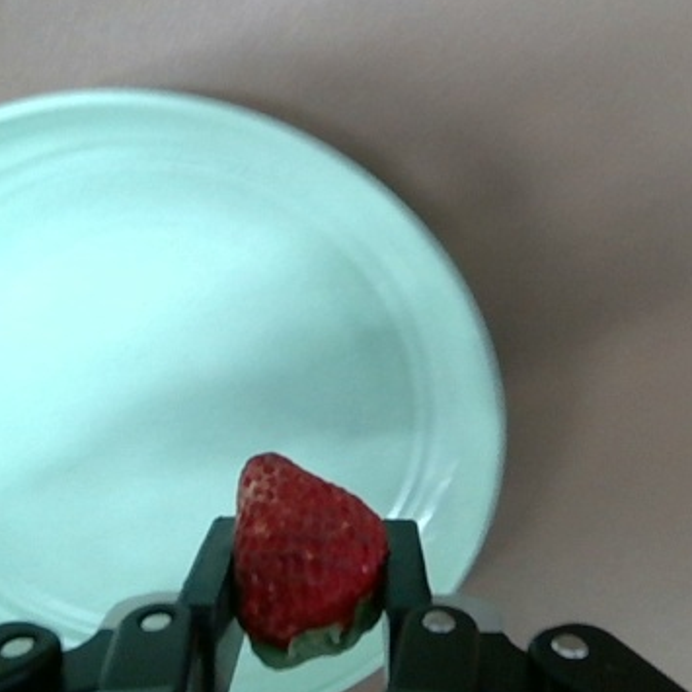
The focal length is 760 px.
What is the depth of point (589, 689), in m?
0.100
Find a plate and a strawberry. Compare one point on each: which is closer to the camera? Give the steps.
Plate: at (24, 369), depth ≈ 22.1 cm
Strawberry: at (307, 552), depth ≈ 13.3 cm
Depths: 13.3 < 22.1
Closer: strawberry
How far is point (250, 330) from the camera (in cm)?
22.0
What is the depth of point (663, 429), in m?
0.238
